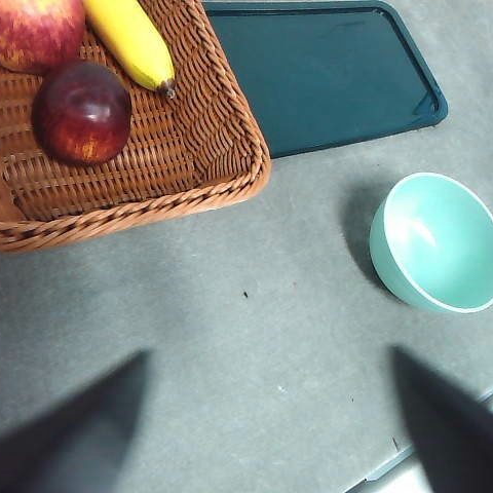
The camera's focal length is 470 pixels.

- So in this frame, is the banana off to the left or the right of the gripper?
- Left.
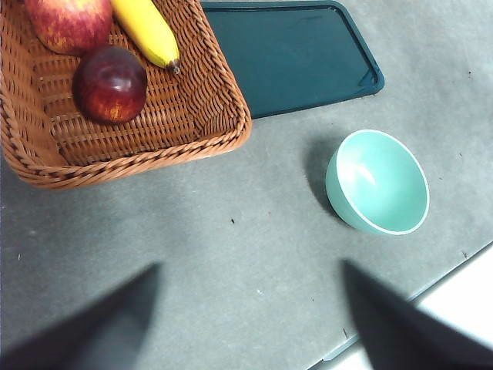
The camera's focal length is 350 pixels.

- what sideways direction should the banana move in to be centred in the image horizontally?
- Right.
